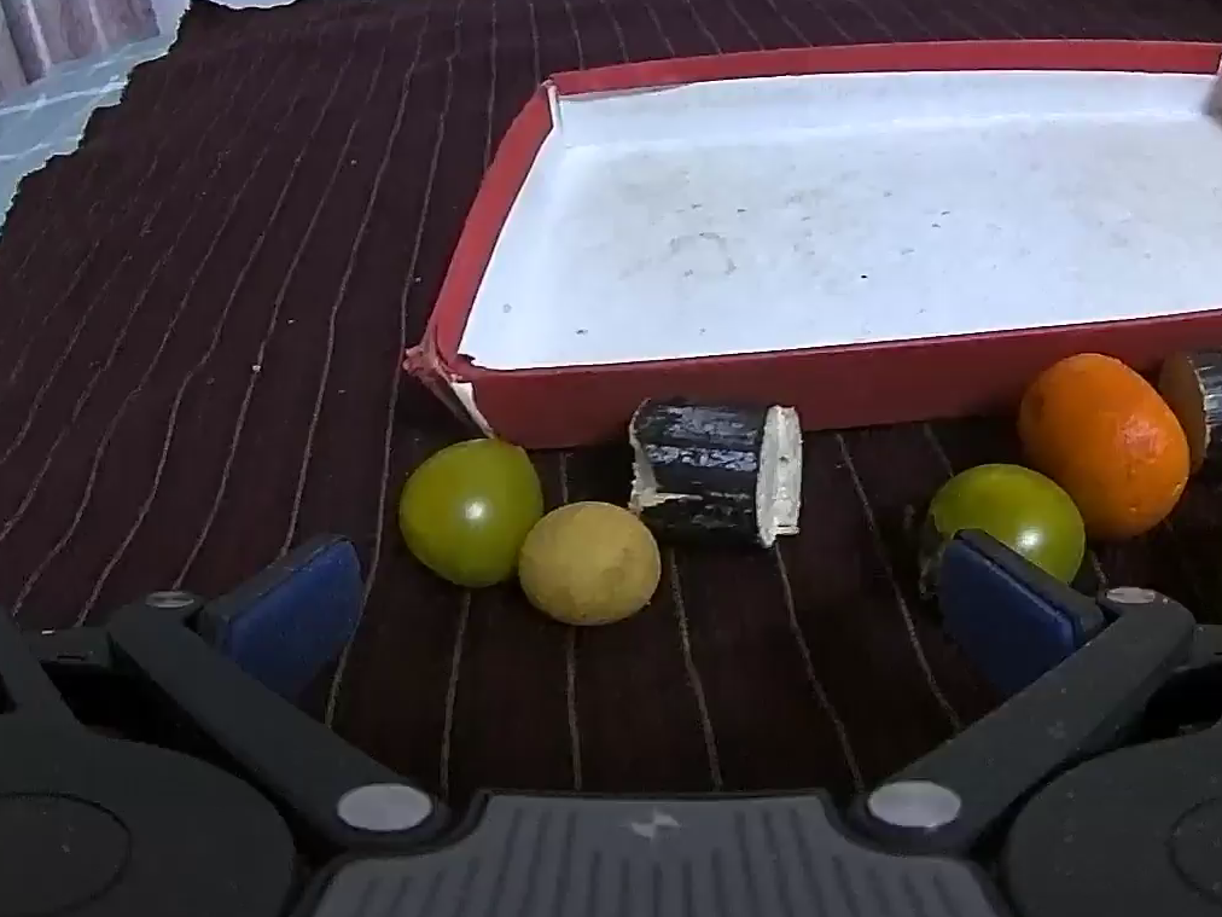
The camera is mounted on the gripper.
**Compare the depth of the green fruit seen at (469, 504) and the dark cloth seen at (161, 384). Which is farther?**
The dark cloth.

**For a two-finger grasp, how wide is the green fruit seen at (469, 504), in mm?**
29 mm.

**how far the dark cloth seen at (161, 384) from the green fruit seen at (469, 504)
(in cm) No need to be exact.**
16 cm.

